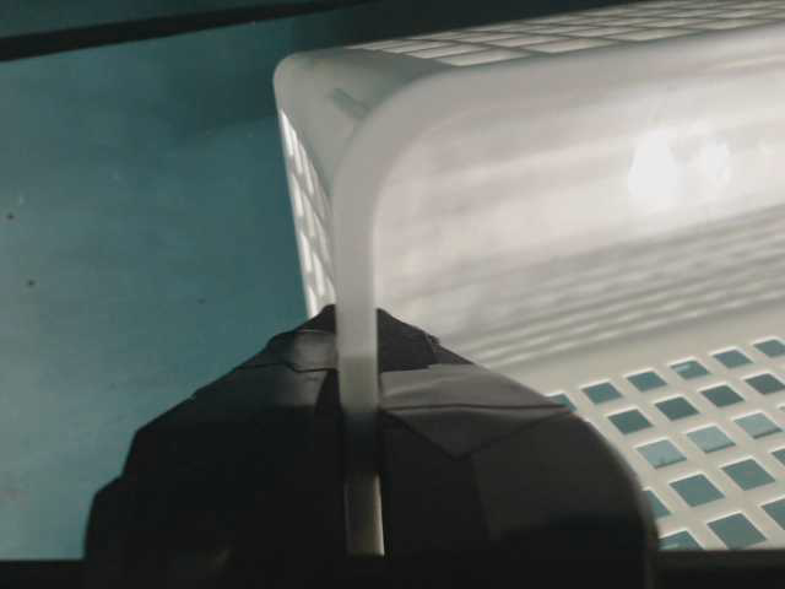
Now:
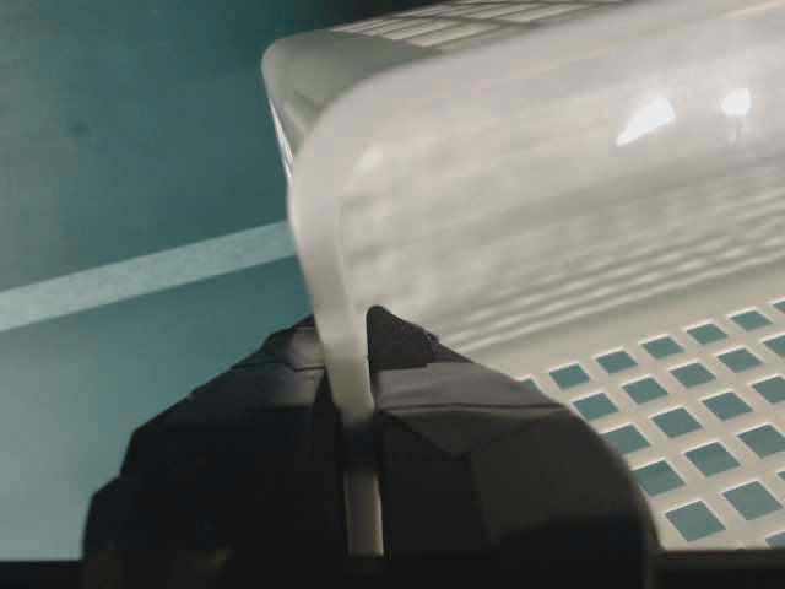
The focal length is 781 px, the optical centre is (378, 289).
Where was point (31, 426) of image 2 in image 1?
out of view
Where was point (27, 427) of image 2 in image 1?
out of view
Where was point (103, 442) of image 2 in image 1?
out of view
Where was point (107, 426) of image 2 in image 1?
out of view
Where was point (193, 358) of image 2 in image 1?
out of view
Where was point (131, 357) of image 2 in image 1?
out of view
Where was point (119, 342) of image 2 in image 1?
out of view
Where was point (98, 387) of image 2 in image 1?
out of view
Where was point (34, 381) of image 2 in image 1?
out of view
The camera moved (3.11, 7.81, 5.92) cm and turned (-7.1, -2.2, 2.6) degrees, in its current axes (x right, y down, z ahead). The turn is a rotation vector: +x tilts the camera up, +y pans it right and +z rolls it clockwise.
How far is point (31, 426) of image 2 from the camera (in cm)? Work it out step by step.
In image 1: out of view, so can't triangulate
Estimated depth ≈ 25.6 cm
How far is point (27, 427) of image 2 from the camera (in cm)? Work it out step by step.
In image 1: out of view, so can't triangulate
Estimated depth ≈ 25.6 cm
